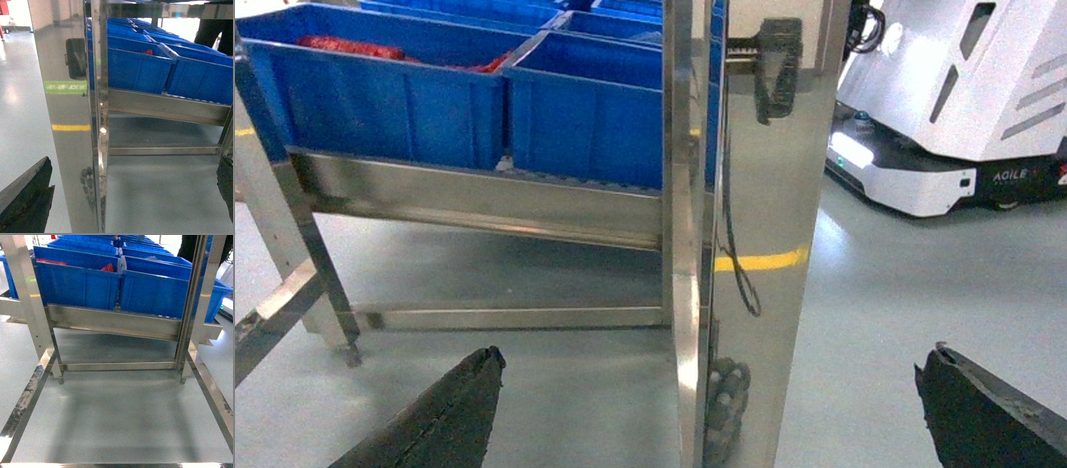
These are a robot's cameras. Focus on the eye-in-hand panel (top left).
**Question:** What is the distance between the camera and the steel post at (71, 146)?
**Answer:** 183 millimeters

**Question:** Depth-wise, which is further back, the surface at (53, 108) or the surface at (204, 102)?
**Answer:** The surface at (204, 102)

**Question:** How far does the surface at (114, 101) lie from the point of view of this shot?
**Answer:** 835 millimeters

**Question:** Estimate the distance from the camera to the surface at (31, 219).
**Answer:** 77 millimeters

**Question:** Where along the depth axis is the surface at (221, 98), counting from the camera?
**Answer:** 909 millimeters

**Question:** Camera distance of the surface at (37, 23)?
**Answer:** 139 millimeters

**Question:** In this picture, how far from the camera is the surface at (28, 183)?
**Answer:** 77 millimeters

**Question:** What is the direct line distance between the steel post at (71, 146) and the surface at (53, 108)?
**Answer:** 40 millimeters

